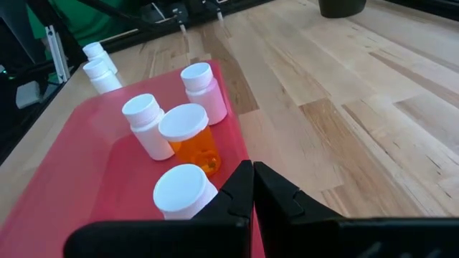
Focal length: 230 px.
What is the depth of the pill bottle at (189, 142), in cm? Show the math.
Physical size ≈ 3.8 cm
Edge pixels: (172, 148), (212, 135)
Apparent size = √((212 − 172)² + (148 − 135)²) = 42 px
Distance = focal length × physical size ÷ apparent size = 230 × 3.8 ÷ 42 = 20.8 cm
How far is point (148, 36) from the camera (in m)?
0.679
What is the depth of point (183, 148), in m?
0.210
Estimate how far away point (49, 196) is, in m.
0.208
